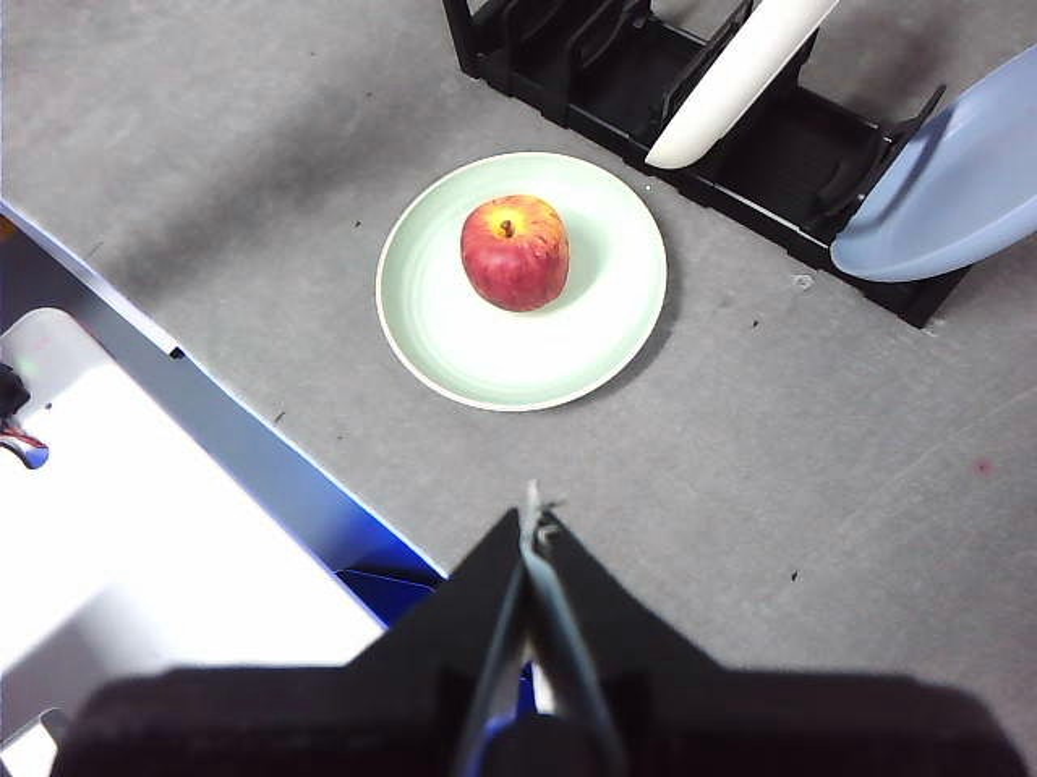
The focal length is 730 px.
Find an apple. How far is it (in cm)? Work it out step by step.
Location: (512, 235)
Endpoints: (514, 195), (514, 311)
Apparent size = 311 - 195 = 116 px
Real size ≈ 7.4 cm
Distance = focal length * real size / apparent size = 730 * 7.4 / 116 = 46.6 cm
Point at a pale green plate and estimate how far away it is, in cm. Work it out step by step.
Location: (488, 356)
Endpoints: (376, 281), (665, 281)
Apparent size = 665 - 376 = 289 px
Real size ≈ 19.7 cm
Distance = focal length * real size / apparent size = 730 * 19.7 / 289 = 49.8 cm
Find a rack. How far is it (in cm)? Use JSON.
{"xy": [606, 68], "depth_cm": 57.3}
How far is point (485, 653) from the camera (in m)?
0.083
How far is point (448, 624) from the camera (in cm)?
8.8
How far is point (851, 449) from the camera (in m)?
0.455
